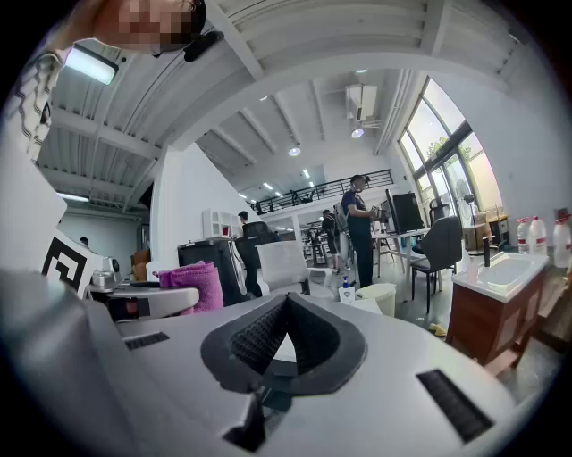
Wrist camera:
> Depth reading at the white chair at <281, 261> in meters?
Looking through the camera, the white chair at <281, 261> is about 1.29 m away.
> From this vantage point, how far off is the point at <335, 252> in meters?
Relative to the camera, the point at <335, 252> sits at a depth of 3.04 m.
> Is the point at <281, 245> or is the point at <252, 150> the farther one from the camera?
Ranking the point at <281, 245> and the point at <252, 150> by depth, the farther comes out as the point at <252, 150>.
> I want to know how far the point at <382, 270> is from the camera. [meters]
Looking through the camera, the point at <382, 270> is about 2.36 m away.
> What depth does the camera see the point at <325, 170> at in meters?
The camera sees the point at <325, 170> at a depth of 6.10 m.
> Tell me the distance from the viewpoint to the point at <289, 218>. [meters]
From the look of it, the point at <289, 218> is 6.46 m from the camera.
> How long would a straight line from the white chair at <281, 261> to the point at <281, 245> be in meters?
Measured in 3D, the distance from the white chair at <281, 261> to the point at <281, 245> is 0.17 m.
